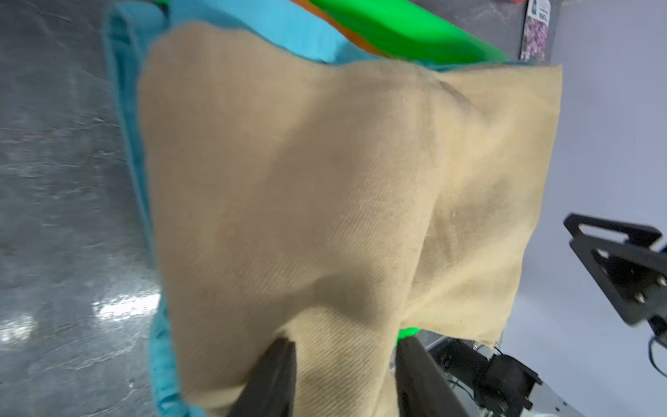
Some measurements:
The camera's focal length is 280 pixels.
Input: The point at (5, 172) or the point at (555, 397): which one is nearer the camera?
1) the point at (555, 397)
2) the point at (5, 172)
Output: 2
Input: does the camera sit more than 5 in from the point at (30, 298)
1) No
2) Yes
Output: 2
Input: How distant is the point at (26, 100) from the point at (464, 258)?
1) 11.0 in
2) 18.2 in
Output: 1
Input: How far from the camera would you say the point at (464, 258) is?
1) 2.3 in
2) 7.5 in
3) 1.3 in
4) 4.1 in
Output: 2
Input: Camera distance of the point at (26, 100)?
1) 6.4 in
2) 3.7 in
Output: 1
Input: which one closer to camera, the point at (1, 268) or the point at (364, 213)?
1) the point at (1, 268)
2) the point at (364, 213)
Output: 2
